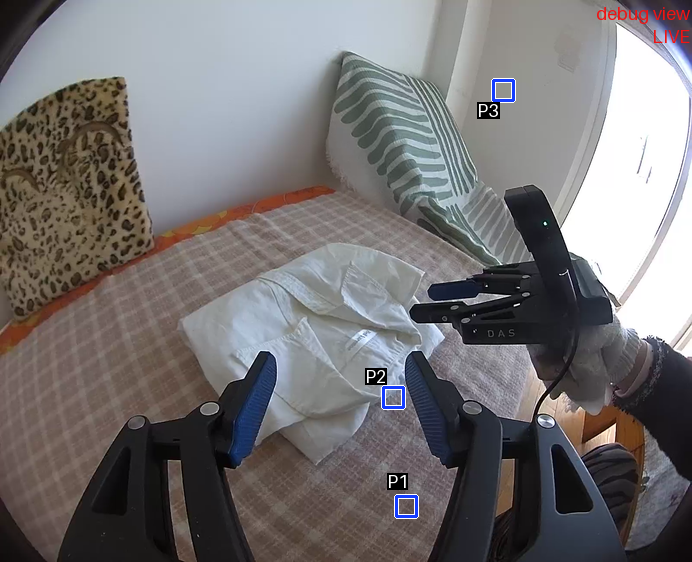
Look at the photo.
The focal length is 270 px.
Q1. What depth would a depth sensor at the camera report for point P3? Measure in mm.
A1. 869

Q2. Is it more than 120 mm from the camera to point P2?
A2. Yes.

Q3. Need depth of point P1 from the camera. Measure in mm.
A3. 188

